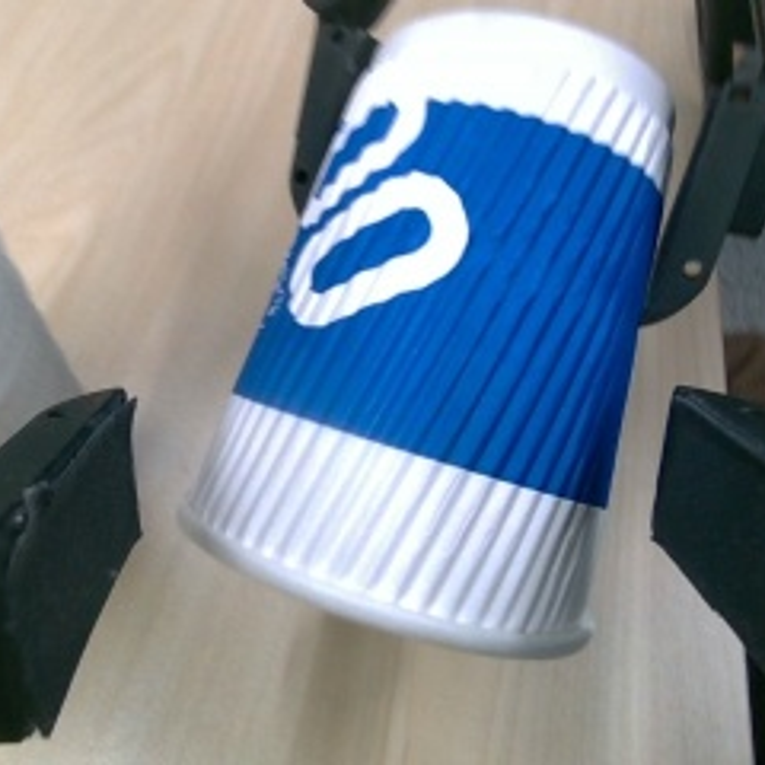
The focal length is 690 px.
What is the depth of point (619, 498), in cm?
20.4
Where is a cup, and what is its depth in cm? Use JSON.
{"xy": [400, 492], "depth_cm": 9.6}
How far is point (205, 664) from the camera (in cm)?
17.7
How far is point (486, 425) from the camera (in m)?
0.097
